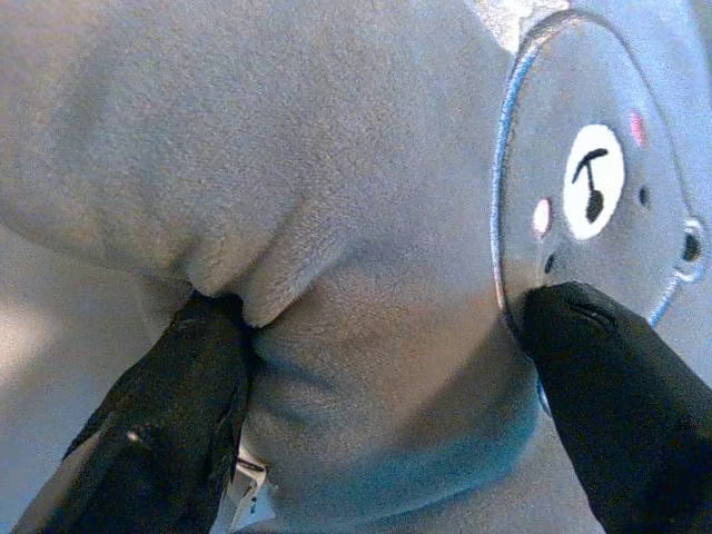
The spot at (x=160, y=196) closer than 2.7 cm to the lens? No.
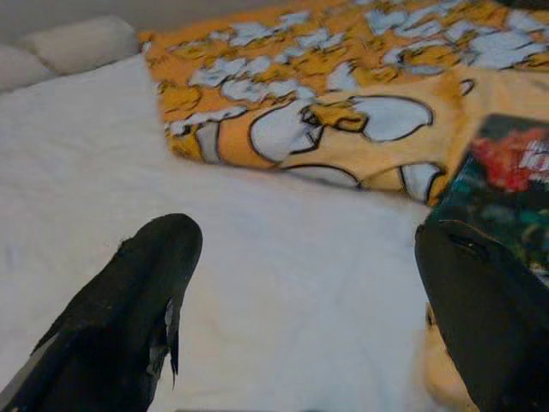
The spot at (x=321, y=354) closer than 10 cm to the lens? No.
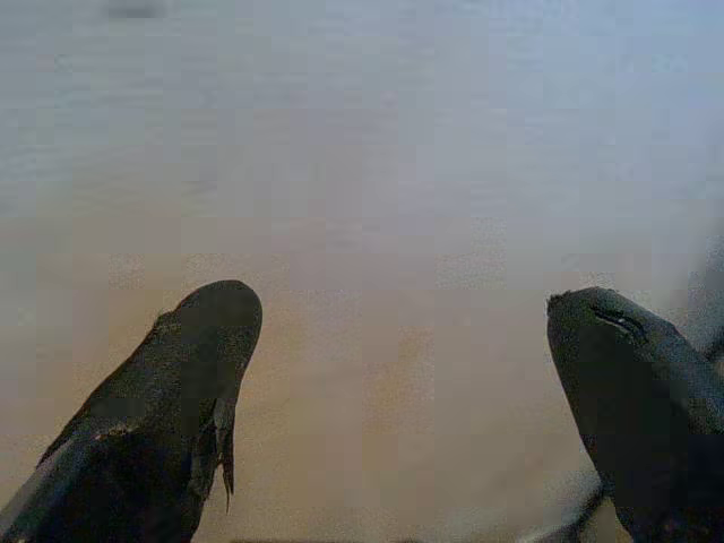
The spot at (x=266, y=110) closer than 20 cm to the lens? Yes.
